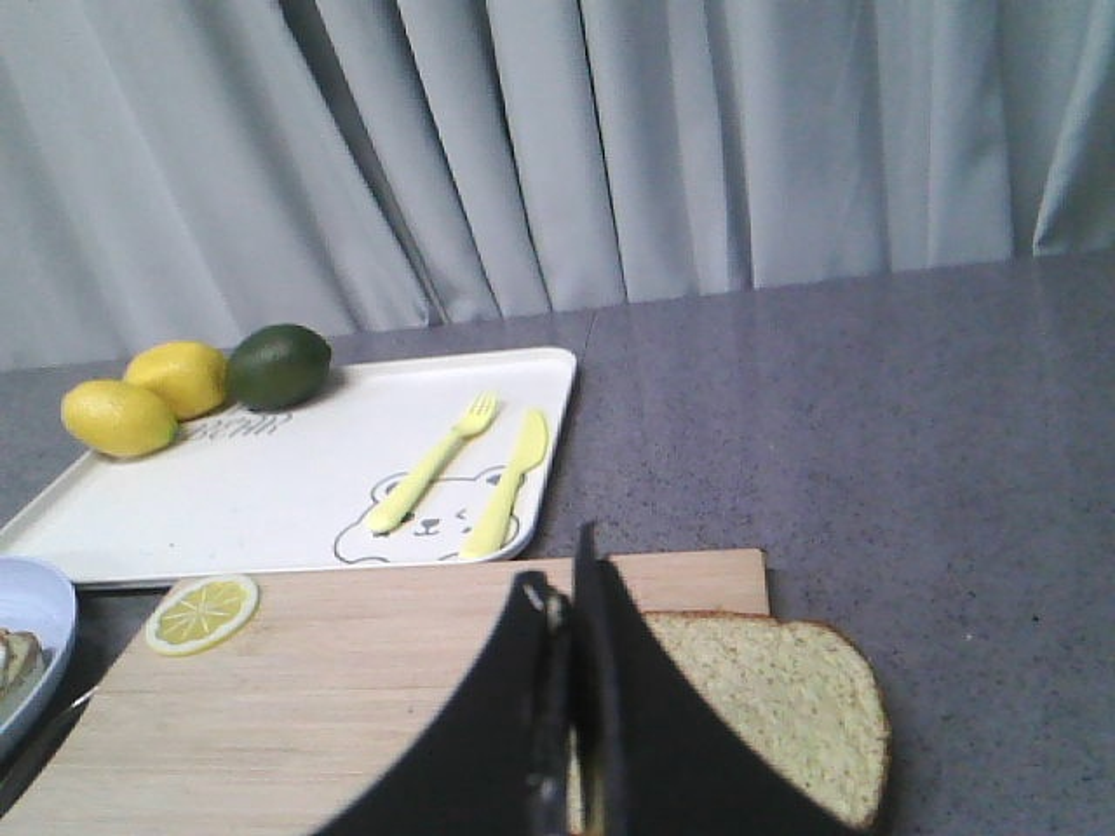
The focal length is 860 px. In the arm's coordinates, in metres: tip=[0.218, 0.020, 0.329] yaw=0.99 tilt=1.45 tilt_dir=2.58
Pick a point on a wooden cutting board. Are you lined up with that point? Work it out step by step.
Wooden cutting board: at (253, 735)
Going straight down, the gripper lands: below the picture
Gap right in the picture ≈ -0.180 m
Gap up in the picture ≈ 0.182 m
Picture right, in the arm's axes = (cos(yaw), sin(yaw)) = (cos(0.99), sin(0.99)) = (0.549, 0.836)
Picture up, in the arm's axes = (-sin(yaw), cos(yaw)) = (-0.836, 0.549)
Move = gap right × picture right + gap up × picture up = -0.180 × (0.549, 0.836) + 0.182 × (-0.836, 0.549) = (-0.251, -0.051) m
Goal = tip + move = (0.218, 0.020) + (-0.251, -0.051) = (-0.033, -0.031) m
Length of the move = √((-0.251)² + (-0.051)²) = 0.256 m
Lined up (within 0.02 m)? 0.256 ≥ 0.02, so no
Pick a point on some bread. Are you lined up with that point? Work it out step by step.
Bread: at (788, 683)
Going straight down, the gripper lands: below the picture
Gap right in the picture ≈ 0.052 m
Gap up in the picture ≈ 0.157 m
Picture right, in the arm's axes = (cos(yaw), sin(yaw)) = (cos(0.99), sin(0.99)) = (0.549, 0.836)
Picture up, in the arm's axes = (-sin(yaw), cos(yaw)) = (-0.836, 0.549)
Move = gap right × picture right + gap up × picture up = 0.052 × (0.549, 0.836) + 0.157 × (-0.836, 0.549) = (-0.103, 0.130) m
Goal = tip + move = (0.218, 0.020) + (-0.103, 0.130) = (0.115, 0.150) m
Length of the move = √((-0.103)² + 0.130²) = 0.166 m
Lined up (within 0.02 m)? 0.166 ≥ 0.02, so no
